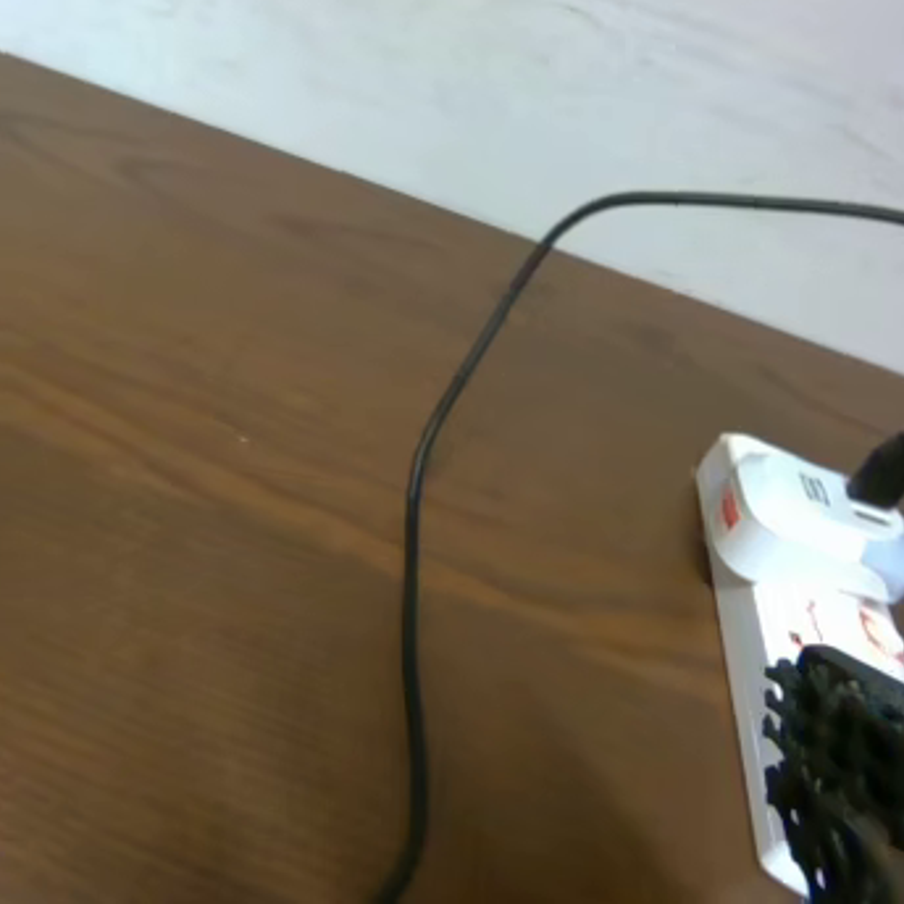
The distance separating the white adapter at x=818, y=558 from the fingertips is 271 mm.
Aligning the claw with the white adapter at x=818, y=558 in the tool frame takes 172 mm to the right and 98 mm down.
